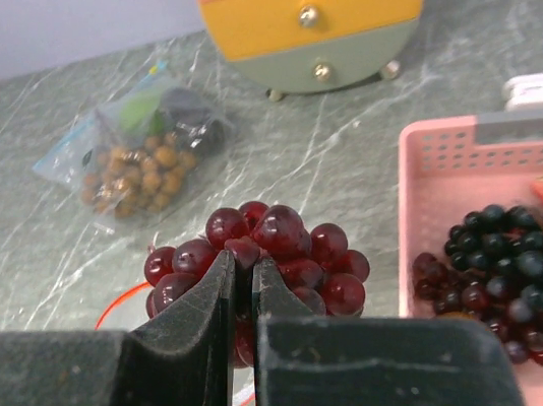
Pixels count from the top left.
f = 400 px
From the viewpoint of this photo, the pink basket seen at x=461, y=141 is 0.37 m away.
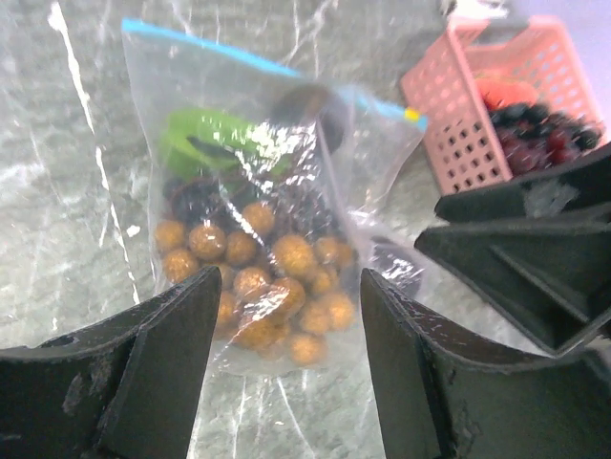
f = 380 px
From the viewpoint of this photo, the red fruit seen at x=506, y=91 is 0.45 m away.
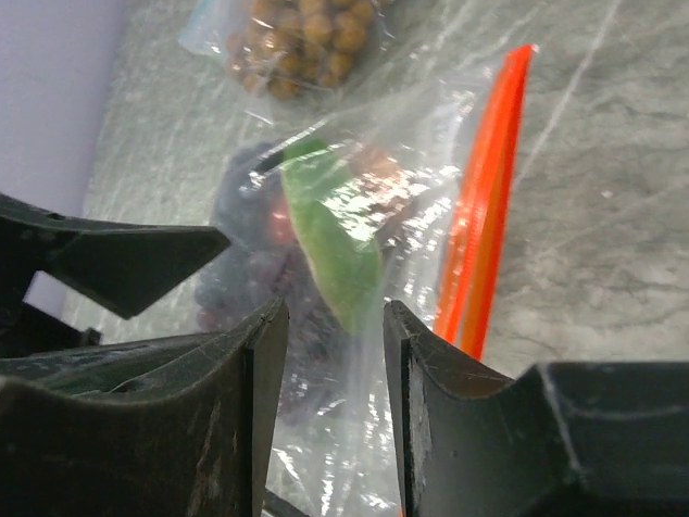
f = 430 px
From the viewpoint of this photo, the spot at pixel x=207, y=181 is 0.47 m away.
